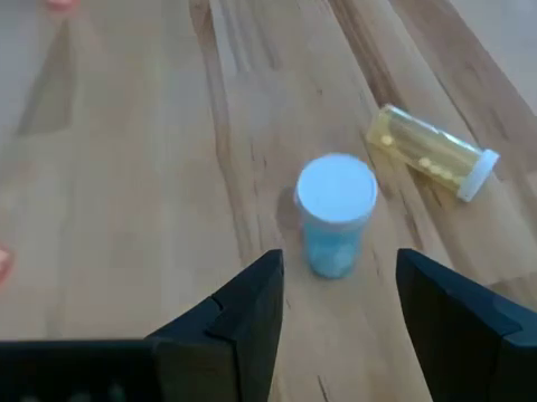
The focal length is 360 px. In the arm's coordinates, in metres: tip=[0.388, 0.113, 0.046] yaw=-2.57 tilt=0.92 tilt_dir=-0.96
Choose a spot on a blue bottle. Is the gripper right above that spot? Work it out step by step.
Blue bottle: pixel (336, 228)
Going straight down, the gripper lands at: (342, 313)
Error right in the picture ≈ -0.003 m
Error up in the picture ≈ 0.010 m
Picture right, in the arm's axes = (cos(yaw), sin(yaw)) = (cos(-2.57), sin(-2.57)) = (-0.841, -0.541)
Picture up, in the arm's axes = (-sin(yaw), cos(yaw)) = (0.541, -0.841)
Move = error right · picture right + error up · picture up = -0.003 · (-0.841, -0.541) + 0.010 · (0.541, -0.841) = (0.008, -0.007) m
Target = tip + move = (0.388, 0.113) + (0.008, -0.007) = (0.396, 0.106) m
Length of the move = √(0.008² + (-0.007)²) = 0.011 m
Lined up (within 0.02 m)? 0.011 < 0.02, so yes
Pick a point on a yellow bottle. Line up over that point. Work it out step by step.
Yellow bottle: pixel (434, 151)
Going straight down, the gripper lands at: (342, 313)
Error right in the picture ≈ 0.049 m
Error up in the picture ≈ 0.079 m
Picture right, in the arm's axes = (cos(yaw), sin(yaw)) = (cos(-2.57), sin(-2.57)) = (-0.841, -0.541)
Picture up, in the arm's axes = (-sin(yaw), cos(yaw)) = (0.541, -0.841)
Move = error right · picture right + error up · picture up = 0.049 · (-0.841, -0.541) + 0.079 · (0.541, -0.841) = (0.002, -0.093) m
Target = tip + move = (0.388, 0.113) + (0.002, -0.093) = (0.390, 0.020) m
Length of the move = √(0.002² + (-0.093)²) = 0.093 m
Already lined up (within 0.02 m)? 0.093 ≥ 0.02, so no
